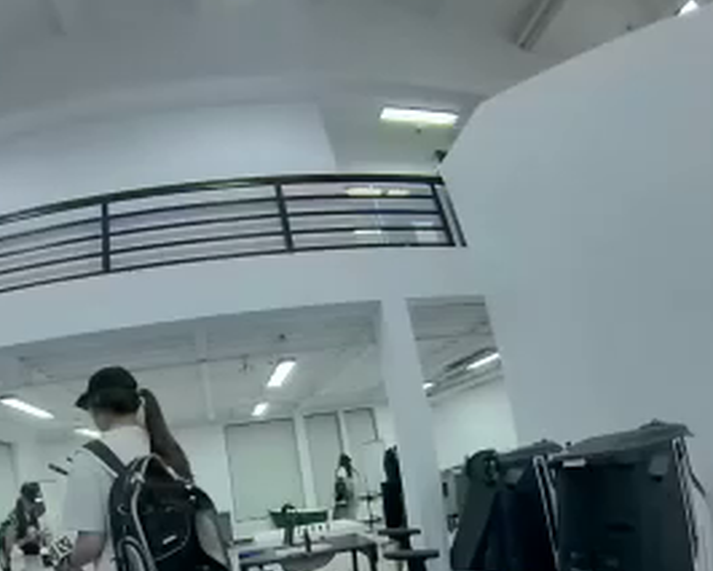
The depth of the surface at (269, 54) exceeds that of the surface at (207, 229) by 67 cm.
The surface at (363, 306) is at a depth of 314 cm.
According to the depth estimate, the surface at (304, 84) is 420 cm from the camera.
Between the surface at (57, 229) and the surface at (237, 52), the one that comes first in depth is the surface at (57, 229).
